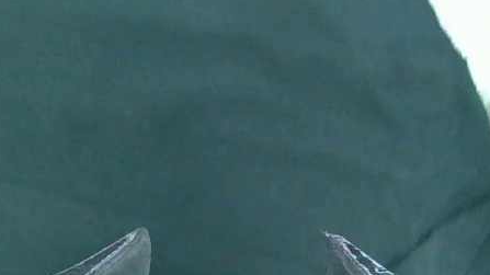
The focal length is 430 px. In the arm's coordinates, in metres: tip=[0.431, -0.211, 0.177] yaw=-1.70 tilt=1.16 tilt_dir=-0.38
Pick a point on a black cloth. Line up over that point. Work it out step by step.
Black cloth: at (103, 90)
Going straight down, the gripper lands at: (125, 260)
Offset right in the picture ≈ -0.025 m
Offset up in the picture ≈ 0.115 m
Picture right, in the arm's axes = (cos(yaw), sin(yaw)) = (cos(-1.70), sin(-1.70)) = (-0.129, -0.992)
Picture up, in the arm's axes = (-sin(yaw), cos(yaw)) = (0.992, -0.129)
Move = offset right × picture right + offset up × picture up = -0.025 × (-0.129, -0.992) + 0.115 × (0.992, -0.129) = (0.117, 0.010) m
Goal = tip + move = (0.431, -0.211) + (0.117, 0.010) = (0.548, -0.201) m
Length of the move = √(0.117² + 0.010²) = 0.117 m
Lined up before the move (within 0.02 m)? 0.117 ≥ 0.02, so no
